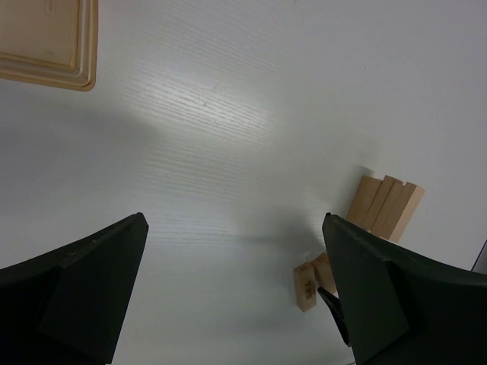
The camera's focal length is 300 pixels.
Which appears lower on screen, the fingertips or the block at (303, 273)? In the shot, the block at (303, 273) appears lower than the fingertips.
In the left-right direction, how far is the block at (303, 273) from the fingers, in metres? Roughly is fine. It comes to 0.08m right.
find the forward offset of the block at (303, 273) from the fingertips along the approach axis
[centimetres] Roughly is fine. 8cm in the pointing direction.
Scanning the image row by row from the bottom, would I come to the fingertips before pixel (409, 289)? No.
